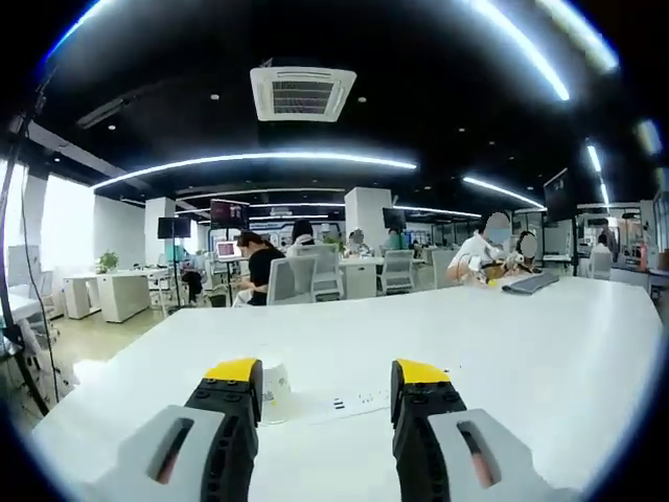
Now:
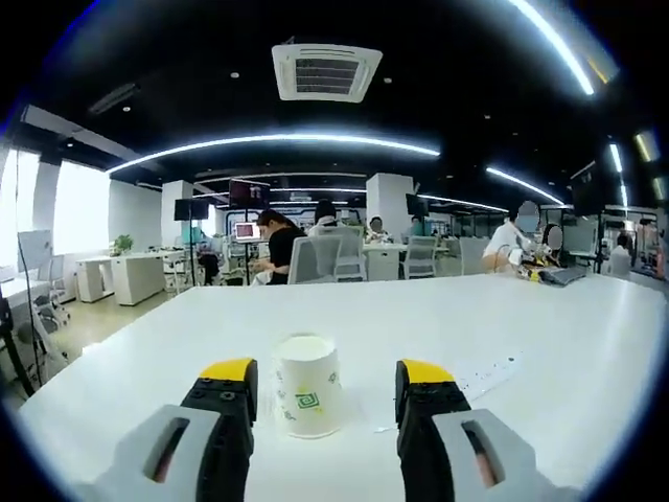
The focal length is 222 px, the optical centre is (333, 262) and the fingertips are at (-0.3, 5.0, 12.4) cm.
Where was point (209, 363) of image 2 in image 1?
[212, 365]
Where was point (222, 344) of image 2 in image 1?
[212, 360]
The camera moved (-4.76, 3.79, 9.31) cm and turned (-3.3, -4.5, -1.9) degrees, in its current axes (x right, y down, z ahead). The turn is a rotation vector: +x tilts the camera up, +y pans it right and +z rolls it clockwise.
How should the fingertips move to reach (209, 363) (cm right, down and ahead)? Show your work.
Same point in image 1: (212, 365)
Lens distortion: too large to triangulate
Depth by eye ≈ 24.9 cm
Right of the camera ≈ -17.0 cm
Down from the camera ≈ 13.9 cm
Offset = (right, down, depth) - fingertips = (-17.0, 13.9, 24.9) - (-0.3, 5.0, 12.4) = (-16.7, 8.9, 12.5) cm
Would closing now pinch that exact spot? no
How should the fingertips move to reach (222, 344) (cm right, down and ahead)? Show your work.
Same point in image 1: (212, 360)
Lens distortion: too large to triangulate
Depth by eye ≈ 30.9 cm
Right of the camera ≈ -17.9 cm
Down from the camera ≈ 13.3 cm
Offset = (right, down, depth) - fingertips = (-17.9, 13.3, 30.9) - (-0.3, 5.0, 12.4) = (-17.6, 8.3, 18.5) cm
Would closing now pinch that exact spot? no
